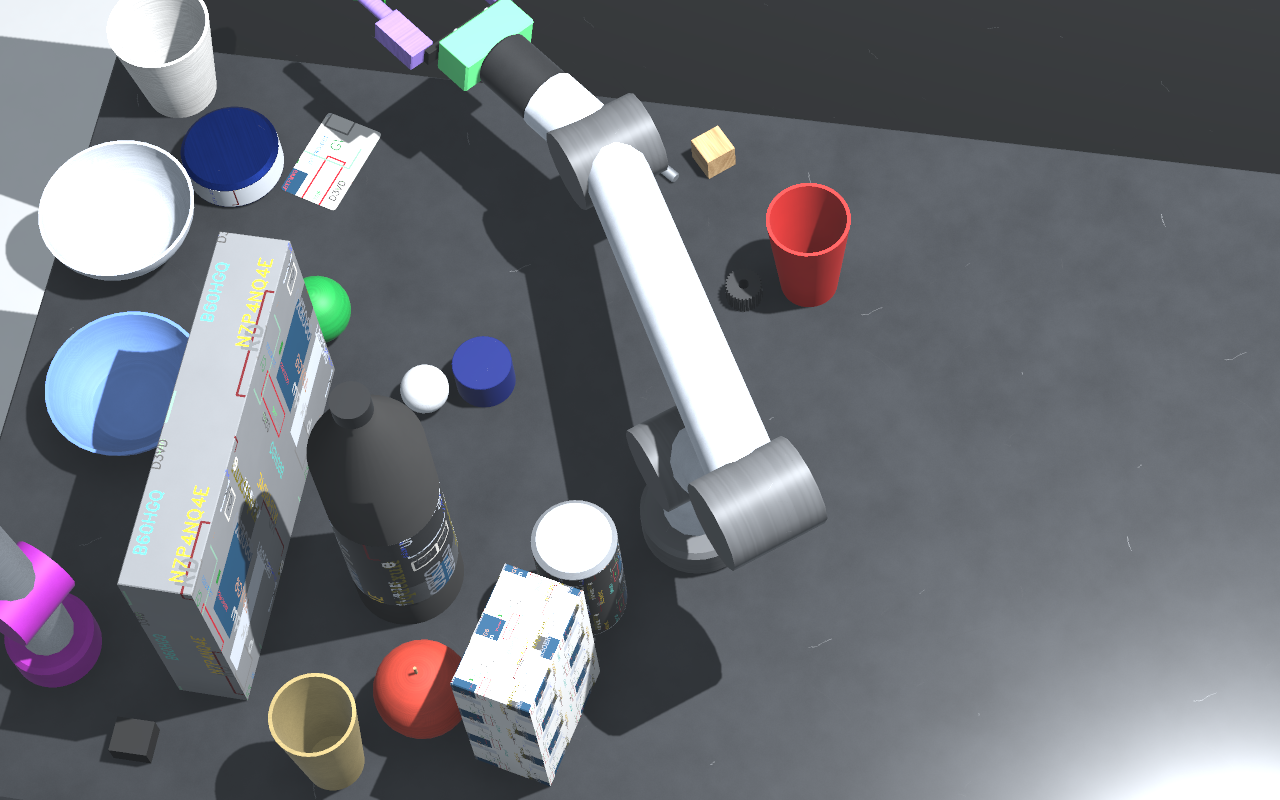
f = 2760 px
Tell me if the can at pixel (232, 156) is nearer to the camera than 5 metres.

yes

Tell me if the box at pixel (527, 674) is nearer to the camera than 3.3 metres.

yes

Tell me if the ball at pixel (424, 389) is nearer to the camera than 1 metre.

no

Tell me if the cube at pixel (713, 152) is nearer to the camera than 1 metre.

no

Tell me if the point at (583, 629) is nearer to the camera than 1 metre.

no

Tell me if the point at (201, 55) is nearer to the camera than 1 metre.

no

Depth to the point at (74, 664), please. (Unit: metres) A rough figure will do. Tell me briefly.

That's 2.2 metres.

Please tell me the depth of the point at (479, 259) as seen from the camera. (Unit: metres) A rough figure will do. Tell me briefly.

Maybe 2.3 metres.

